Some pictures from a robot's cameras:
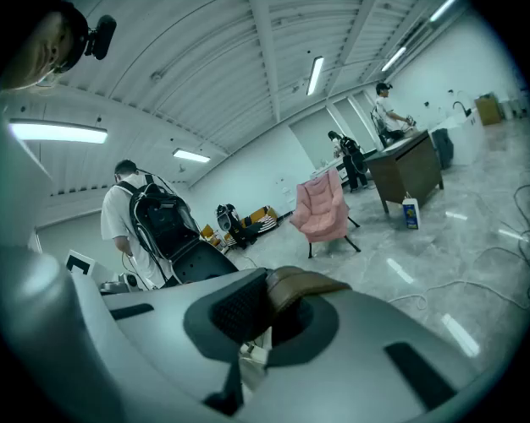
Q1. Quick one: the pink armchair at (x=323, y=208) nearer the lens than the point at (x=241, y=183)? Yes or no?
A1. Yes.

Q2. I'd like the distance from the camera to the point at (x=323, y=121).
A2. The camera sees the point at (x=323, y=121) at a depth of 3.39 m.

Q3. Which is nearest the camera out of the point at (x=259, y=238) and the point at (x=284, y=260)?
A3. From the camera's viewpoint, the closer of the point at (x=259, y=238) and the point at (x=284, y=260) is the point at (x=284, y=260).

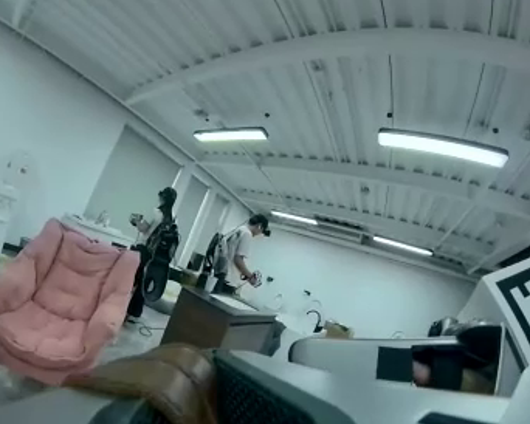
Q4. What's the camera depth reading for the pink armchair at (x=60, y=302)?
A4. Seen from the camera, the pink armchair at (x=60, y=302) lies at a depth of 0.87 m.

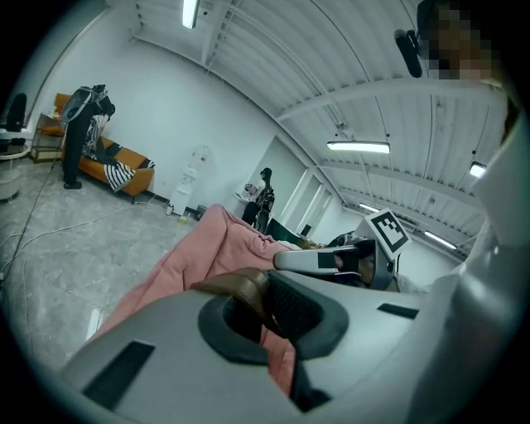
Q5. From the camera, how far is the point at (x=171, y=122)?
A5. The distance from the camera to the point at (x=171, y=122) is 1.57 m.

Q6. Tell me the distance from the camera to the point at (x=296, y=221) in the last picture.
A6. Looking through the camera, the point at (x=296, y=221) in the last picture is about 4.12 m away.

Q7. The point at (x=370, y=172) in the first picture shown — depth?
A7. Seen from the camera, the point at (x=370, y=172) in the first picture shown lies at a depth of 1.24 m.

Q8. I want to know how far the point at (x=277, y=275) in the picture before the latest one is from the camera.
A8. The distance between the lens and the point at (x=277, y=275) in the picture before the latest one is 5.76 m.

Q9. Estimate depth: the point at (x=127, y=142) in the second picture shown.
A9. From where the picture was taken, the point at (x=127, y=142) in the second picture shown is about 3.40 m away.

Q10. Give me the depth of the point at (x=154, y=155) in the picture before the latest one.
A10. The camera is separated from the point at (x=154, y=155) in the picture before the latest one by 3.94 m.

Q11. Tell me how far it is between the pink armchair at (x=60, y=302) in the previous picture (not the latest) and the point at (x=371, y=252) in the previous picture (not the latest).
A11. The Euclidean distance from the pink armchair at (x=60, y=302) in the previous picture (not the latest) to the point at (x=371, y=252) in the previous picture (not the latest) measures 5.60 m.

